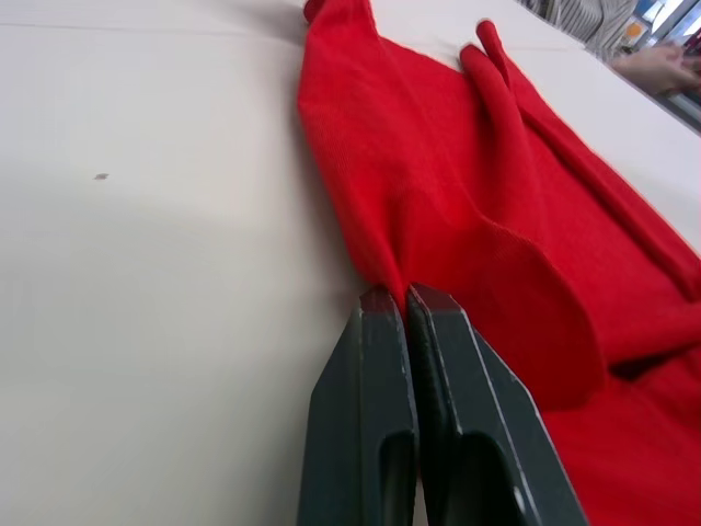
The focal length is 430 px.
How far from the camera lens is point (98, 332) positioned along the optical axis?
0.261 feet

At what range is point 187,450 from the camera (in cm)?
7.3

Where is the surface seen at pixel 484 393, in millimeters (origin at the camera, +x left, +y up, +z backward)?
(-19, -19, -61)

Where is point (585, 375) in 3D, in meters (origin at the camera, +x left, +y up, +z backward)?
(-0.054, -0.026, -0.099)

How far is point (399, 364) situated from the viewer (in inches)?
2.56

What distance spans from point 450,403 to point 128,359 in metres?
0.058

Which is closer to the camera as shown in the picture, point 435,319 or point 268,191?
point 435,319

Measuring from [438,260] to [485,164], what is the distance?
0.091 m

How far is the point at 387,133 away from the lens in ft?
0.451

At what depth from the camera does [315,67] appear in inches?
6.57

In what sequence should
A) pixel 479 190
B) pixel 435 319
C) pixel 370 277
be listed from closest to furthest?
pixel 435 319, pixel 370 277, pixel 479 190

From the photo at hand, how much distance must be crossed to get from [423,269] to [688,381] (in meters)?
0.087

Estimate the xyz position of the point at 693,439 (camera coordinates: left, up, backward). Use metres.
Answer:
(-0.088, -0.045, -0.109)

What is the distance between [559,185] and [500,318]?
131mm

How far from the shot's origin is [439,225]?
110 millimetres

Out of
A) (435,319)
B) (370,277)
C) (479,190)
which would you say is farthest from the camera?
(479,190)

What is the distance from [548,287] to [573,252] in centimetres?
7.8

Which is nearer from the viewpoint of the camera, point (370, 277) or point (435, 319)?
point (435, 319)

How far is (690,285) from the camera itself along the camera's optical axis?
0.172 m

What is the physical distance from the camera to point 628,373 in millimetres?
124

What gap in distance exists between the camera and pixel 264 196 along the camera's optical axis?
0.380ft

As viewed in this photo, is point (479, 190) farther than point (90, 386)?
Yes
